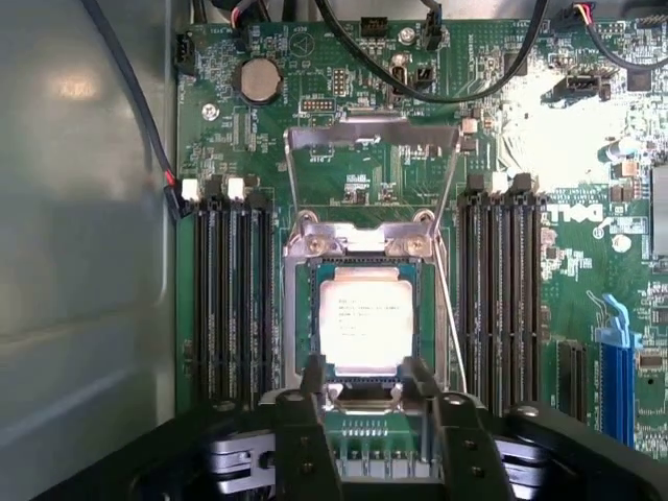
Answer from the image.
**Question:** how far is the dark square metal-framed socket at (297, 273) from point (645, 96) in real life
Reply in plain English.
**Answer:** 18 cm or so.

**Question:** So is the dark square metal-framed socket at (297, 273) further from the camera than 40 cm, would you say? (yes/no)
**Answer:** No.

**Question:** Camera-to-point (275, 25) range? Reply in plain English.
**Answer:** It's 20 cm away.

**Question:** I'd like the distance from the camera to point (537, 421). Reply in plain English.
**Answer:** The camera is 10 cm from point (537, 421).

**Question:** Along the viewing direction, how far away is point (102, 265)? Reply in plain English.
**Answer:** Roughly 14 cm.

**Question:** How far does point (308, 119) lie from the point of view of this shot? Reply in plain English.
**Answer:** 20 cm or so.

